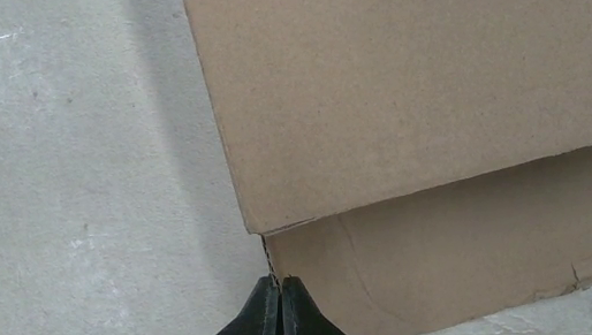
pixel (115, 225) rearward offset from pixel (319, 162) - 58 millimetres.
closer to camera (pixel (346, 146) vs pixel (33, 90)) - Pixel (346, 146).
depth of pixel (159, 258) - 177 millimetres.
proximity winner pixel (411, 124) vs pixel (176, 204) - Pixel (411, 124).
